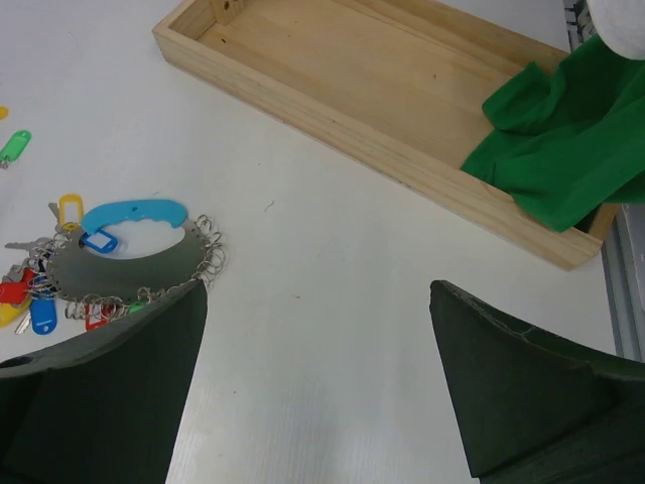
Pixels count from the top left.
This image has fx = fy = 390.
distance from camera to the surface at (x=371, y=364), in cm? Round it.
I'd say 38 centimeters.
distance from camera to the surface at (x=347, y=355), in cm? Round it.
I'd say 38 centimeters.
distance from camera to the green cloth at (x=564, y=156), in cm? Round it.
I'd say 36 centimeters.
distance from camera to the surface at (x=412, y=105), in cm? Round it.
I'd say 49 centimeters.
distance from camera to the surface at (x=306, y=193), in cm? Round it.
I'd say 45 centimeters.
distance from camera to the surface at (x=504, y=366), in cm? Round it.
I'd say 9 centimeters.
